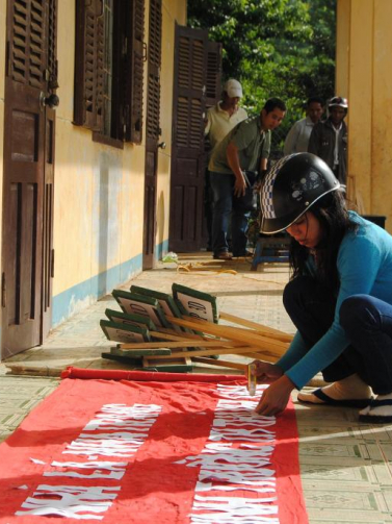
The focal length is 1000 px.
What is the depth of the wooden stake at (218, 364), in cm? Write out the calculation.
Opposite edges: (190, 358), (246, 368)
True span ≈ 29.6 cm
Span in pixels = √((246 − 190)² + (368 − 358)²) = 57 px
Distance = focal length × true span / span in pixels = 1000 × 29.6 / 57 = 519.3 cm
